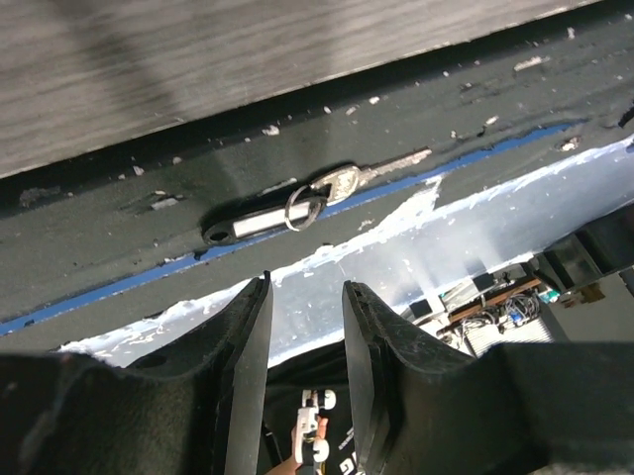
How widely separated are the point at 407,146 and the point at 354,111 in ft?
0.134

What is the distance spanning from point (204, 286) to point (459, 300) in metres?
0.596

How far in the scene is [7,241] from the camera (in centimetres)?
10.5

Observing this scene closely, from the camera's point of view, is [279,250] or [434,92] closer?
[434,92]

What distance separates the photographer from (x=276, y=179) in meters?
0.131

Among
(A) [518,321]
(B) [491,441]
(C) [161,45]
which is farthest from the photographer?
(A) [518,321]

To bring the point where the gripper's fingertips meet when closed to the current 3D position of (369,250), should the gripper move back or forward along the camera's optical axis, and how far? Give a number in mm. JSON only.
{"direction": "forward", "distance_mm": 92}

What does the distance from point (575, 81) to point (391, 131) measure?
0.271ft

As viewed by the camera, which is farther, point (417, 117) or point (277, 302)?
point (277, 302)

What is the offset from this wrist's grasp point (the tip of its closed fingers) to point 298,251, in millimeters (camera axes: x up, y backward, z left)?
(12, -42, 6)

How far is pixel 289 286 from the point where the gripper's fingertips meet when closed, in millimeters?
95

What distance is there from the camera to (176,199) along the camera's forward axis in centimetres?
11.8

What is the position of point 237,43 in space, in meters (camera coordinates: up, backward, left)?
(0.040, -0.079, 0.016)

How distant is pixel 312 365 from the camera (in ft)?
2.969

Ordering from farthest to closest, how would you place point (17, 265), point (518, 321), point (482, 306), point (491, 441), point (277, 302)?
point (518, 321) → point (482, 306) → point (277, 302) → point (17, 265) → point (491, 441)

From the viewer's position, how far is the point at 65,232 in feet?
0.364

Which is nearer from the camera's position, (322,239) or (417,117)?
(417,117)

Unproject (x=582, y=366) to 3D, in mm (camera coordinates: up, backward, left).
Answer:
(-11, -34, -23)

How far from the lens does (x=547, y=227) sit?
0.449m

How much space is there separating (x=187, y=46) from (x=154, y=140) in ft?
0.102

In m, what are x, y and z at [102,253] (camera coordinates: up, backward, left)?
(-0.005, -0.129, 0.072)

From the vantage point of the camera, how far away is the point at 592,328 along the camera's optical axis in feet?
13.520

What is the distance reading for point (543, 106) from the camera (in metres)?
0.161

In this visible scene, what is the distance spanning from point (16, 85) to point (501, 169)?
20.1cm

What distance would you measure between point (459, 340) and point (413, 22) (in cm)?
283.4

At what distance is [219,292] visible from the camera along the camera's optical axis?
20.0 centimetres

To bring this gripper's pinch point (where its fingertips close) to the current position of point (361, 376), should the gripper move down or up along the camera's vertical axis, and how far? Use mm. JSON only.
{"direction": "down", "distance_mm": 17}
